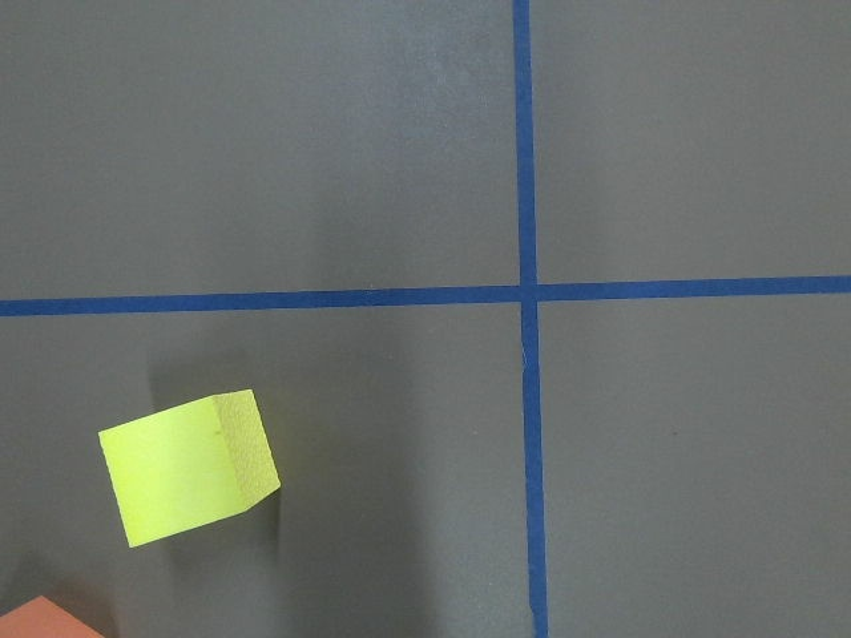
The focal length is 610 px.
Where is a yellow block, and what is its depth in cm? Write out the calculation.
Location: (190, 465)
Opposite edges: (114, 489), (266, 441)
Span in pixels = sqrt((266 - 114)^2 + (489 - 441)^2) = 159 px
Actual span: about 8.1 cm
Distance from the camera = focal length * actual span / span in pixels = 610 * 8.1 / 159 = 31.1 cm
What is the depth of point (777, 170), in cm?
35.4
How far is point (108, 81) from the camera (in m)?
0.377
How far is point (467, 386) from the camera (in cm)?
35.9
